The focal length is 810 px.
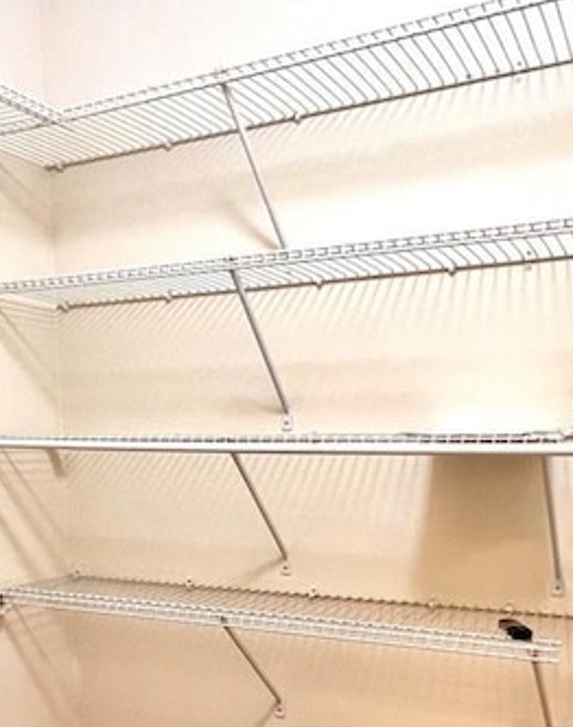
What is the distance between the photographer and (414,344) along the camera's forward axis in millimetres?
1708

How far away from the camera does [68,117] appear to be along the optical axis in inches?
69.5

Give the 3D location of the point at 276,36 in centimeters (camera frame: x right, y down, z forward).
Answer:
(-3, -65, 186)

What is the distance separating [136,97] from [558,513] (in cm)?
114

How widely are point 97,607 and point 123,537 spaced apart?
25 centimetres

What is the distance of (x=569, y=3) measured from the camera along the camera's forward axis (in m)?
1.58

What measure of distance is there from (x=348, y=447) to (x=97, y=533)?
2.73 ft

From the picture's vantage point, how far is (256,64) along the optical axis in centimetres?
158

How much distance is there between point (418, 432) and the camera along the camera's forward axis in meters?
1.66

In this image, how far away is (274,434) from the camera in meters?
1.81

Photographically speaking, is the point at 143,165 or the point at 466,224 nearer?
the point at 466,224

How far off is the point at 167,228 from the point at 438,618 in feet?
3.52

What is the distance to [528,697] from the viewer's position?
61.5 inches

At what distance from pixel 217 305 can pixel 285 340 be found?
0.61 feet

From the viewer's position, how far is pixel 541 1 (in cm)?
134

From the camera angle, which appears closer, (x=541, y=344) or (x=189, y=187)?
(x=541, y=344)

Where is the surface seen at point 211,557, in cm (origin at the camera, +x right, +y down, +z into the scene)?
(-18, 46, 186)

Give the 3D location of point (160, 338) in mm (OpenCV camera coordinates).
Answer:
(-303, -44, 1956)

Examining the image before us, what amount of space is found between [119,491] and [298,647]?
59 cm

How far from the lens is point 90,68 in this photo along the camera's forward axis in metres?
2.05
